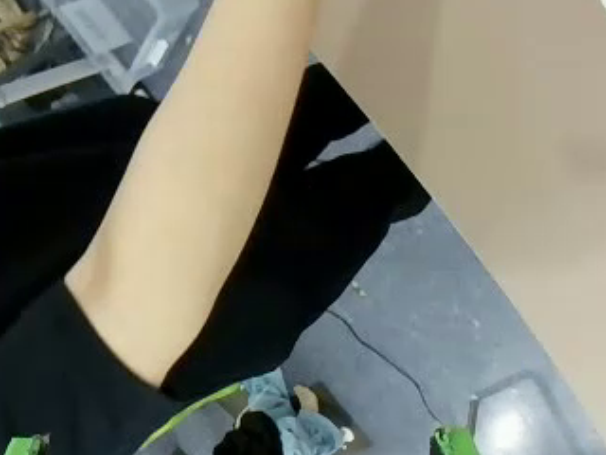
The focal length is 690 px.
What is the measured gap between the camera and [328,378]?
86.64 inches

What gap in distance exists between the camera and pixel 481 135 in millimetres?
495

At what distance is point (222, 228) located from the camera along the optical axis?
370 millimetres

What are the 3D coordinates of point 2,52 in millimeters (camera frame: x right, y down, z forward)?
(-1038, -627, 2198)

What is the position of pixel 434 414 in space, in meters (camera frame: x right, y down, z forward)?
(0.399, 0.548, 1.970)

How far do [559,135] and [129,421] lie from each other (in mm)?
341

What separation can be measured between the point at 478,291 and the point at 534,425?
42.7 centimetres

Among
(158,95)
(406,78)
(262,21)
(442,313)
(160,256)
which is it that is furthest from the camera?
(158,95)

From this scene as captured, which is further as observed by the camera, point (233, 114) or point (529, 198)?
point (529, 198)

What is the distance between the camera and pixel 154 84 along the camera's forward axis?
6.754 ft

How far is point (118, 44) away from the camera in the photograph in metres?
2.01

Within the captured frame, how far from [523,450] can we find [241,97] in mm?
1749

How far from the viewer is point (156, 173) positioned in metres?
0.36

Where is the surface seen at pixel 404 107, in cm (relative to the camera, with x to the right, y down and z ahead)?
(7.9, -9.3, 52.4)

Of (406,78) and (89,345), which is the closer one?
(89,345)

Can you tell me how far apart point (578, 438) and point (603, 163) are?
1.46m

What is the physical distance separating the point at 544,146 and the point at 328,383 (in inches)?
72.35

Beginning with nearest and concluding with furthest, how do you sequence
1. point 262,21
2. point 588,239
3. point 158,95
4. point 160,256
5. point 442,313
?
point 262,21
point 160,256
point 588,239
point 442,313
point 158,95

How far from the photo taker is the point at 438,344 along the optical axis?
72.37 inches

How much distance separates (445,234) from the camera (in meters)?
1.66

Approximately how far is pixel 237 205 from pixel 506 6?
0.23m

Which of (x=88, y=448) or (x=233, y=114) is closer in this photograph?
(x=233, y=114)

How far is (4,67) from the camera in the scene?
7.387 feet
